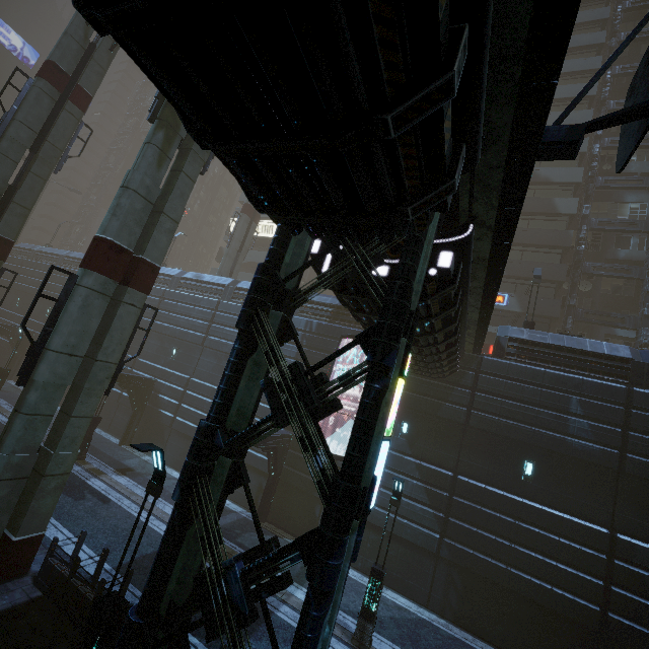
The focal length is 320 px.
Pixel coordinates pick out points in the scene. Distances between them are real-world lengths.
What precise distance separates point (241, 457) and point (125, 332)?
24.0 feet

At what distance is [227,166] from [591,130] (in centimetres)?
534

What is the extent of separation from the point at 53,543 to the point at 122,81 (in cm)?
9963

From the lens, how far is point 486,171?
5547 mm

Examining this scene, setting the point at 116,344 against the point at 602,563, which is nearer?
the point at 116,344

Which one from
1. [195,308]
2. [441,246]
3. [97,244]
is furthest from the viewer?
[195,308]

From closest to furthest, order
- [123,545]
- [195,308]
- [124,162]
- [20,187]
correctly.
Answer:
[123,545] → [20,187] → [195,308] → [124,162]

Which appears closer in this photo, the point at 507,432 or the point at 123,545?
the point at 123,545

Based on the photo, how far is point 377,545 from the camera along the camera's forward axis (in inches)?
632

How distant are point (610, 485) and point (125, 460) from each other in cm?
2561

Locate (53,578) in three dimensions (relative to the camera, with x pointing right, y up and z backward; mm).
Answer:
(-7804, -7308, -9336)

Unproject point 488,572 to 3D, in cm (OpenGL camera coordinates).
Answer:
(709, -1073, -1404)

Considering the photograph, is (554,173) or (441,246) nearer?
(441,246)

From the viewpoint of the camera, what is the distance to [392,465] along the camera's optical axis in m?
16.7

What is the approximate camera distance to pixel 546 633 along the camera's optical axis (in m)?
13.0

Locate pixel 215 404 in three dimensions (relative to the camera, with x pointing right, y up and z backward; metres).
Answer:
(-1.90, -1.39, -5.65)

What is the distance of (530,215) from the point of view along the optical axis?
27703 mm

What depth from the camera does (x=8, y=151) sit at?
50.6 feet

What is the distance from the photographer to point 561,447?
1441 cm

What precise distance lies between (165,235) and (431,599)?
750 inches

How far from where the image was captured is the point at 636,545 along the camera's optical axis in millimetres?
12664

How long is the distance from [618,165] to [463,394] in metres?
12.5

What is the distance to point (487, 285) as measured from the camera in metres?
9.47
